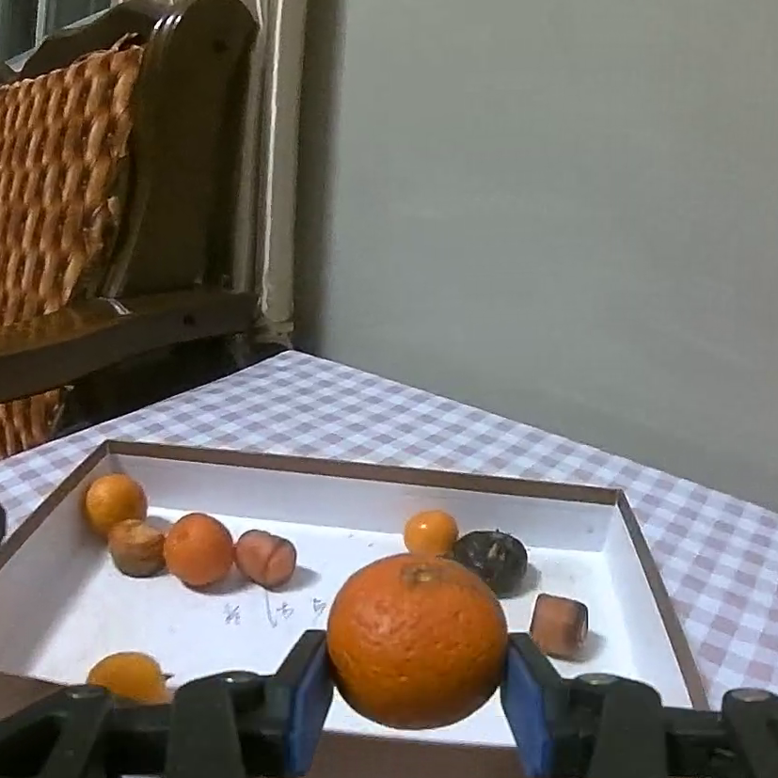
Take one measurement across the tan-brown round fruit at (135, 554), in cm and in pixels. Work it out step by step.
Physical size ≈ 3.2 cm
Edges: (135, 519), (135, 577)
Size in pixels = 577 − 519 = 58 px
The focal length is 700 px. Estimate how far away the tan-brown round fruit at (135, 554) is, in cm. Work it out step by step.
Depth = focal length × physical size / size in pixels = 700 × 3.2 / 58 = 38.6 cm
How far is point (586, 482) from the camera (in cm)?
52.5
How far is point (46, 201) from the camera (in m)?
0.679
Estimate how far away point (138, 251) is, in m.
0.638
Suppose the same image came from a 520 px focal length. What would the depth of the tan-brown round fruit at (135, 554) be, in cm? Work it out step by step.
Depth = focal length × physical size / size in pixels = 520 × 3.2 / 58 = 28.7 cm
